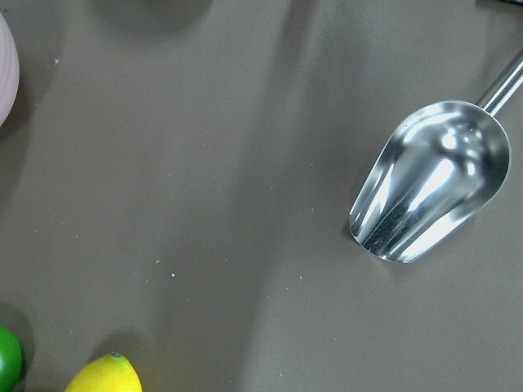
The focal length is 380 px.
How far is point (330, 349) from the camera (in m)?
0.339
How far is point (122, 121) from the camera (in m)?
0.373
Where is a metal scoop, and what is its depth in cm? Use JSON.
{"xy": [440, 167], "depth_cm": 32.6}
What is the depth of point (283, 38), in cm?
37.5
